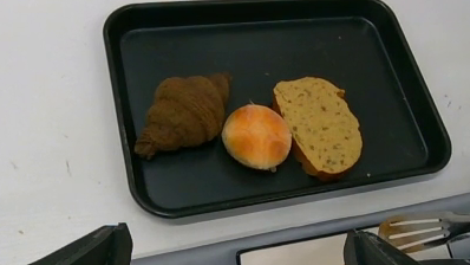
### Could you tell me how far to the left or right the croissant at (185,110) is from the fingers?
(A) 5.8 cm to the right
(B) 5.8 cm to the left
B

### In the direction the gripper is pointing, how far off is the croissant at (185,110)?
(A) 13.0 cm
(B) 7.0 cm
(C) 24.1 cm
C

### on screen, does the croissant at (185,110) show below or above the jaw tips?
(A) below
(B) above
B

